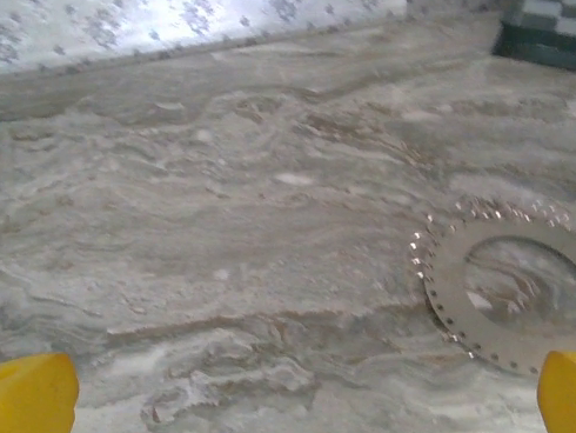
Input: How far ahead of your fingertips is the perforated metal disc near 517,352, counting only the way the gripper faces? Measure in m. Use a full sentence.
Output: Only counting the approach direction, the perforated metal disc near 517,352 is forward of the fingertip plane by 0.156m.
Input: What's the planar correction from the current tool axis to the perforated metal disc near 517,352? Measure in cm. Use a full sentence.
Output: Aligning the claw with the perforated metal disc near 517,352 in the gripper's frame takes 13.6cm to the right and 13.7cm down.
